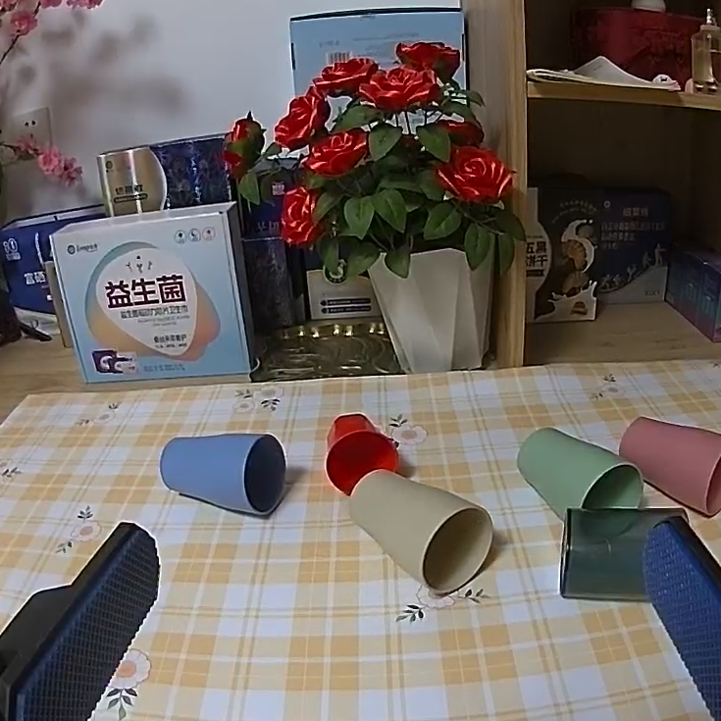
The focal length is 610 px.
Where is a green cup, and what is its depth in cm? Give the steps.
Position in the image: (576, 473)
Edge pixels: (563, 518), (593, 443)
Size in pixels = √((593 - 563)² + (518 - 443)²) = 81 px
Real size ≈ 6.6 cm
Depth = focal length × real size / size in pixels = 610 × 6.6 / 81 = 49.7 cm
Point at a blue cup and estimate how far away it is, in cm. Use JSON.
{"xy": [223, 473], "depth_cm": 49.0}
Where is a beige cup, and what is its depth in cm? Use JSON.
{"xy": [422, 521], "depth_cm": 41.4}
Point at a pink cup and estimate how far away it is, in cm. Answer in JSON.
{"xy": [681, 462], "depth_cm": 47.5}
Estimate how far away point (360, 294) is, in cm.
99.6
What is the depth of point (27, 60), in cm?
88.4
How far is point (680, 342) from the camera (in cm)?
86.7
